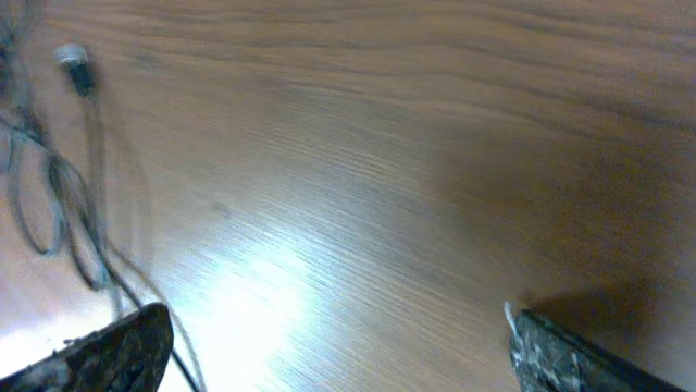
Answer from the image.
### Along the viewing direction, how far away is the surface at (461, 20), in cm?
The surface at (461, 20) has a depth from the camera of 9 cm.

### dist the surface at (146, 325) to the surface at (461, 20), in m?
The surface at (146, 325) and the surface at (461, 20) sit about 0.11 m from each other.

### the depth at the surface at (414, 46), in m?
The estimated depth of the surface at (414, 46) from the camera is 0.10 m.

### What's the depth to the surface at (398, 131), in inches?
From the viewpoint of this photo, the surface at (398, 131) is 4 in away.

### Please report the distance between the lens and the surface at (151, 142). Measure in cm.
The distance between the lens and the surface at (151, 142) is 19 cm.

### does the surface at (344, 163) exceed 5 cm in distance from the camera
Yes

